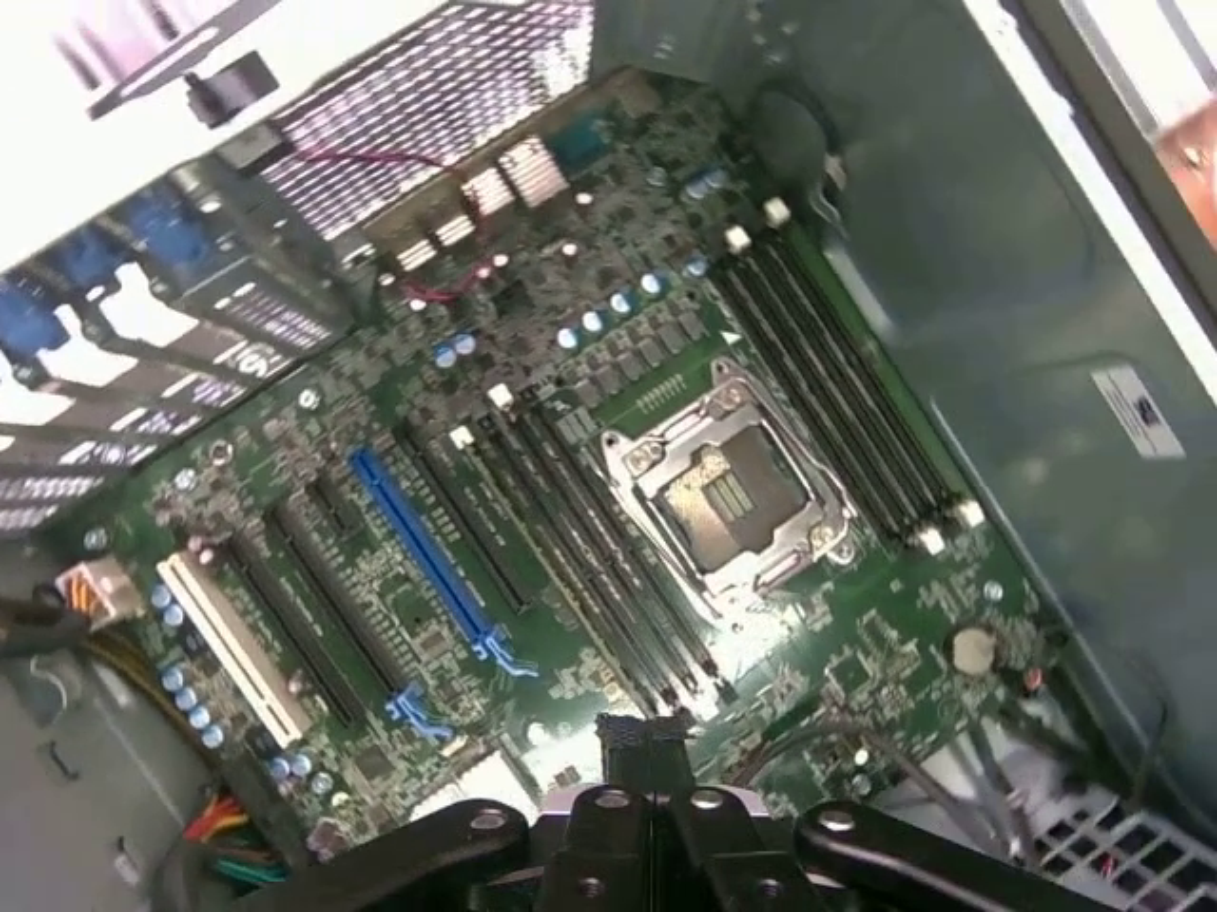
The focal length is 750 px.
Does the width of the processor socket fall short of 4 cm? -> no
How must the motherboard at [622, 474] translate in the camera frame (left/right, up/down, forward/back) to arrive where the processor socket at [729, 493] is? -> right by 4.5 cm / down by 0.8 cm / forward by 0.5 cm
